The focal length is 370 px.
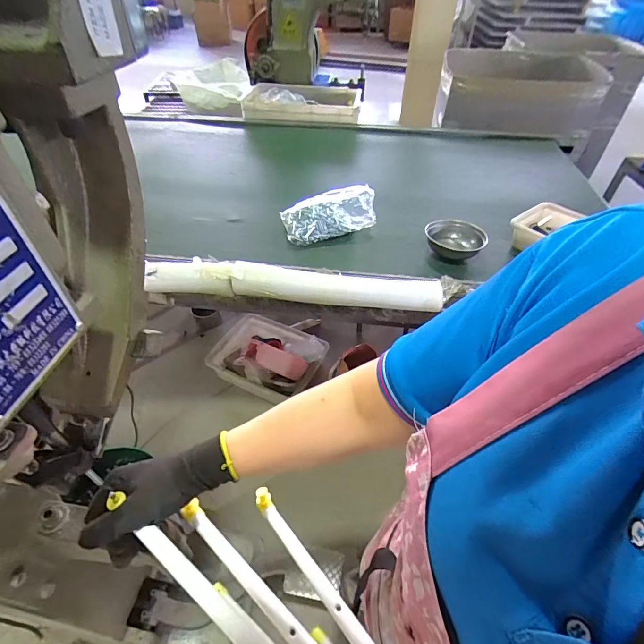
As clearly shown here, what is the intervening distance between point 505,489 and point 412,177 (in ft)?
5.090

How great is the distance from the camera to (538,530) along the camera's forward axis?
172mm

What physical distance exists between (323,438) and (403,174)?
143.2cm

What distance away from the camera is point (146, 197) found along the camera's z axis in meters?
1.050

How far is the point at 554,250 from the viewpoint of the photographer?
23.4 cm

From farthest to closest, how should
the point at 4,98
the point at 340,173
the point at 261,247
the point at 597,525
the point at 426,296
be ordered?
1. the point at 340,173
2. the point at 261,247
3. the point at 426,296
4. the point at 4,98
5. the point at 597,525

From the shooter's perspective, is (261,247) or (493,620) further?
(261,247)

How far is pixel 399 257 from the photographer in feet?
3.588

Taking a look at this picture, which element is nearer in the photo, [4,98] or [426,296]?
[4,98]

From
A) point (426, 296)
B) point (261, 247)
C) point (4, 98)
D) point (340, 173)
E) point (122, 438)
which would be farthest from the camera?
point (340, 173)

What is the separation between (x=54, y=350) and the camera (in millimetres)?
207

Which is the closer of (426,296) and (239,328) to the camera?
(426,296)

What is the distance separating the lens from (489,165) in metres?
1.583

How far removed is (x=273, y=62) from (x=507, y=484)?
2661 mm

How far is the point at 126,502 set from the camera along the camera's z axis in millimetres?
349

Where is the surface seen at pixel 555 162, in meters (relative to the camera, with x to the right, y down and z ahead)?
(1.048, -0.716, 1.679)

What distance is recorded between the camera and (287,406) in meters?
0.382

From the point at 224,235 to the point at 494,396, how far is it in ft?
3.476

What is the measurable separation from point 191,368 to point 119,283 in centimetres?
169.9

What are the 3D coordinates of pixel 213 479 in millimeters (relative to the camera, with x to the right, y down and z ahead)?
(-110, 160, 379)

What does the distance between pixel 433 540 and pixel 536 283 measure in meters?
0.164

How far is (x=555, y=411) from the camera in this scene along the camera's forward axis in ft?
0.630

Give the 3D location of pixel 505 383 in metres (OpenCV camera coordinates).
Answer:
(0.107, 0.036, 0.218)
